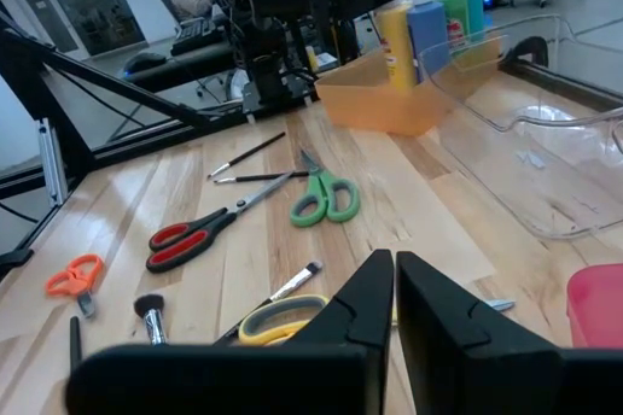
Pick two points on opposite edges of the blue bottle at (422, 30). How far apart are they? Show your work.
Real span ≈ 4.8 cm
Edges: (409, 33), (446, 27)
Apparent span = √((446 − 409)² + (33 − 27)²) = 37 px
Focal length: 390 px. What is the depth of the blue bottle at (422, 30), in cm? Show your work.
Depth = focal length × real span / apparent span = 390 × 4.8 / 37 = 50.6 cm
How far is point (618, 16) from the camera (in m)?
3.19
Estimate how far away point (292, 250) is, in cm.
37.5
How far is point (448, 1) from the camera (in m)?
0.52
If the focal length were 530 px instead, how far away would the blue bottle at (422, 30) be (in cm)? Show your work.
Depth = focal length × real span / apparent span = 530 × 4.8 / 37 = 68.8 cm
